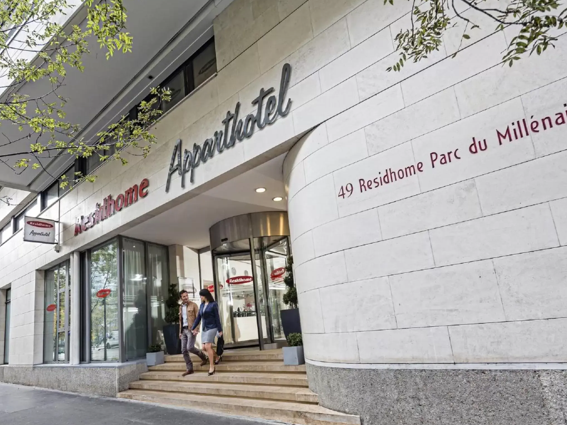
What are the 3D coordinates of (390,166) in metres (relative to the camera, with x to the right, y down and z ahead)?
(1.25, -0.54, 4.75)

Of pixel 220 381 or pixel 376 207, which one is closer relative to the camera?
pixel 376 207

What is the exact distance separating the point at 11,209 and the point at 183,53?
472 inches

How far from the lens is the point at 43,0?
5934mm

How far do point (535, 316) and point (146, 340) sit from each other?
9205 millimetres

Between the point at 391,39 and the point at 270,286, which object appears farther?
the point at 270,286

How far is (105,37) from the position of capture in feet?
18.1

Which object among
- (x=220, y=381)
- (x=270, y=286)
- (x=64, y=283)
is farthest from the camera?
(x=64, y=283)

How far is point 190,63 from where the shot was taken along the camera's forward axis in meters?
8.66

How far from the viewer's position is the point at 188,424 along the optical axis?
18.8ft

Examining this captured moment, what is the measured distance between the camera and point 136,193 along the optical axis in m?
9.08

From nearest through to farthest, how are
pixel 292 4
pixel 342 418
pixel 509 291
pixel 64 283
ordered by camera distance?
pixel 509 291
pixel 342 418
pixel 292 4
pixel 64 283

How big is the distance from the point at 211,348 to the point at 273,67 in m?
5.30

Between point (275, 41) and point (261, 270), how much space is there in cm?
539

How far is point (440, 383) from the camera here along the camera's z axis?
4073 mm

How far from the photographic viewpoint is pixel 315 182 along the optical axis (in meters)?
5.55

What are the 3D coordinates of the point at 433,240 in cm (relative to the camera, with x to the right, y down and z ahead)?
(160, 30, 434)

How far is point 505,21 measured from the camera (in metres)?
3.89

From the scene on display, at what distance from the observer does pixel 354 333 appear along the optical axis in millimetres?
4861

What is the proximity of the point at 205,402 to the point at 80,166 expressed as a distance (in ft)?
28.1

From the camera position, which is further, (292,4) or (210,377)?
(210,377)

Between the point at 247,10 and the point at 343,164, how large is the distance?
3.68 m

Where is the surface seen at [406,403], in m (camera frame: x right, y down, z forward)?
(1.29, 2.02, 4.27)
